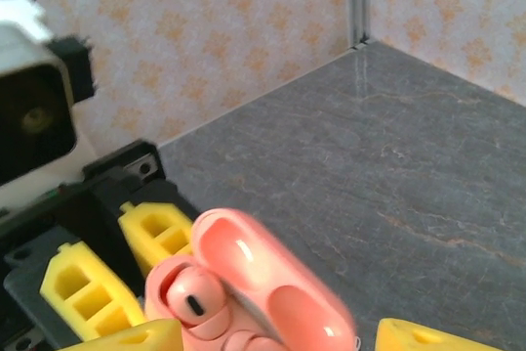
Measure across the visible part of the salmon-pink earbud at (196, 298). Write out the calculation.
Physical span ≈ 1.5 cm
Opposite edges: (176, 278), (213, 315)
Span in pixels = sqrt((213 - 176)^2 + (315 - 278)^2) = 52 px
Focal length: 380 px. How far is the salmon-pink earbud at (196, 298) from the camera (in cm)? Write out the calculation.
Depth = focal length * physical span / span in pixels = 380 * 1.5 / 52 = 11.0 cm
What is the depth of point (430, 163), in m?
0.548
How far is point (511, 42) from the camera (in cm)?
59.3
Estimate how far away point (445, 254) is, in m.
0.447
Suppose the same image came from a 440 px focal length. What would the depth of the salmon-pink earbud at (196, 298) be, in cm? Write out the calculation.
Depth = focal length * physical span / span in pixels = 440 * 1.5 / 52 = 12.7 cm
